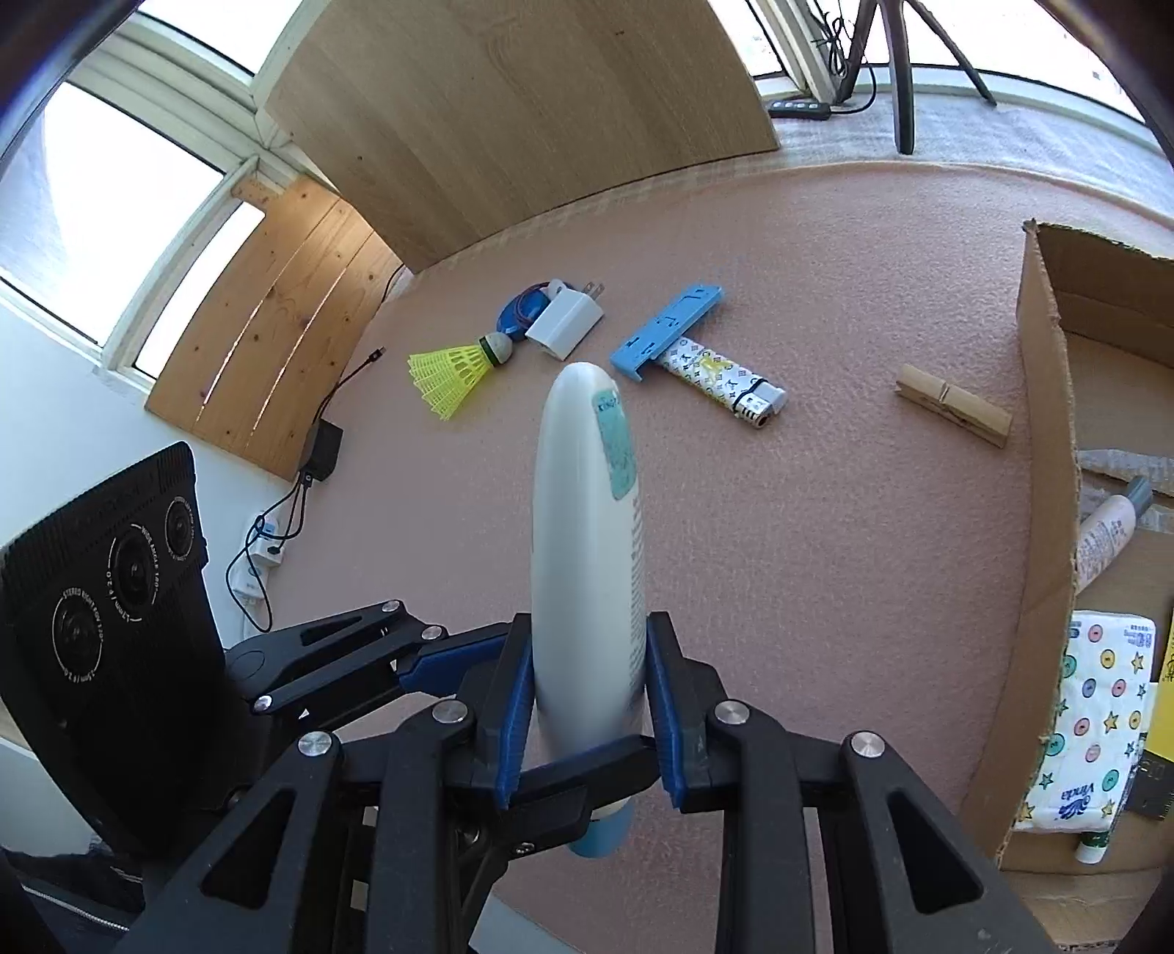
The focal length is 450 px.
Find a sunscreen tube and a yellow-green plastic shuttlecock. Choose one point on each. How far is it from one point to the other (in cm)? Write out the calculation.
Sunscreen tube: pixel (588, 528), depth ≈ 8.7 cm
Yellow-green plastic shuttlecock: pixel (446, 376), depth ≈ 32.5 cm
Gap in the image plane ≈ 15.3 cm
Depth gap = 32.5 - 8.7 = 23.8 cm
Distance = √(gap in the image plane² + depth gap²) = √(15.3² + 23.8²) = 28.3 cm
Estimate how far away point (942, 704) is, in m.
0.120
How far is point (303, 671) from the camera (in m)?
0.118
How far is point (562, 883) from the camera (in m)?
0.173
